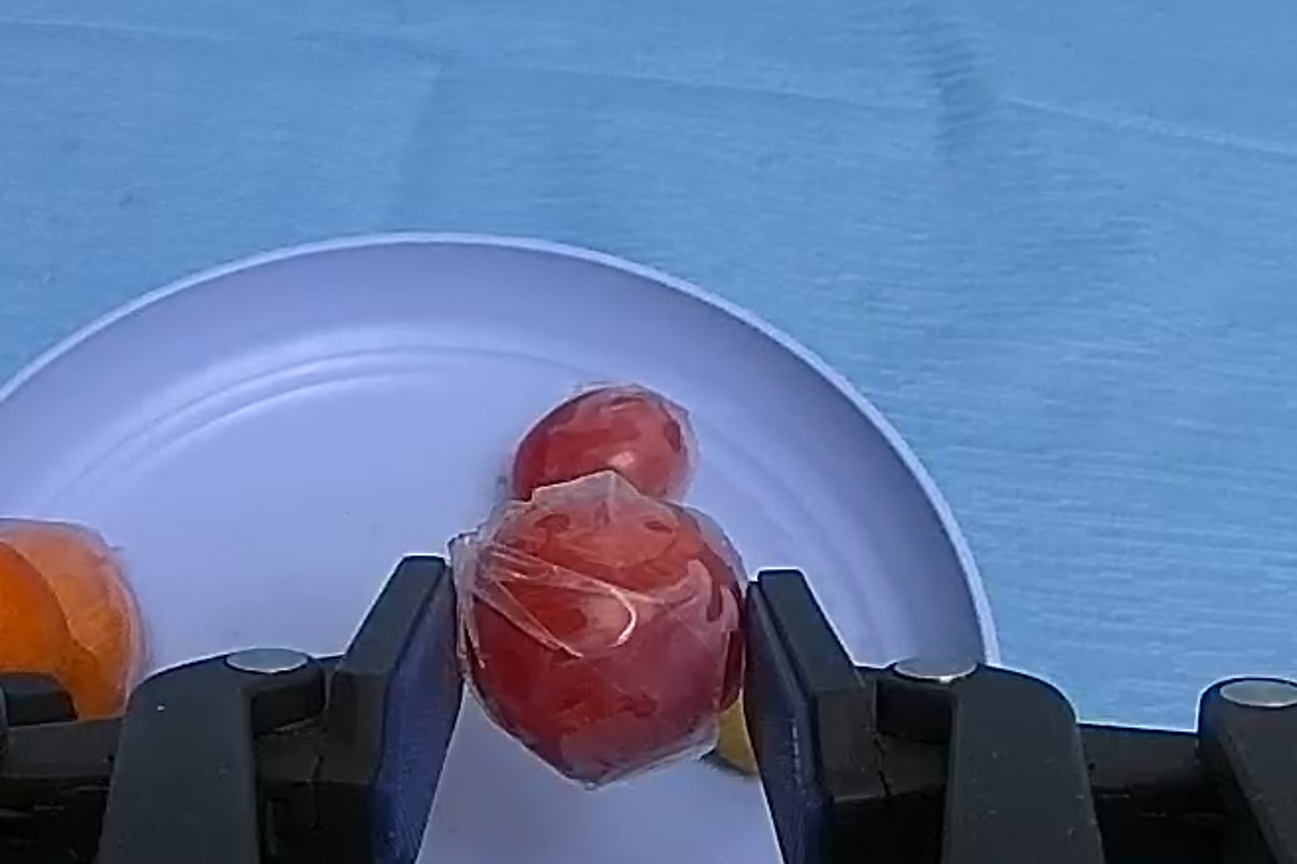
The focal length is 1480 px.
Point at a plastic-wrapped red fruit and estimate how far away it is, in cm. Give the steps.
Position in the image: (600, 602)
Edge pixels: (556, 485), (651, 768)
Size in pixels = sqrt((651 - 556)**2 + (768 - 485)**2) = 299 px
Real size ~ 2.9 cm
Distance = focal length * real size / size in pixels = 1480 * 2.9 / 299 = 14.4 cm
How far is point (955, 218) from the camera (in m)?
0.356
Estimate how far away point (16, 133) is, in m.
0.374
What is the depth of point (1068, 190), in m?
0.363
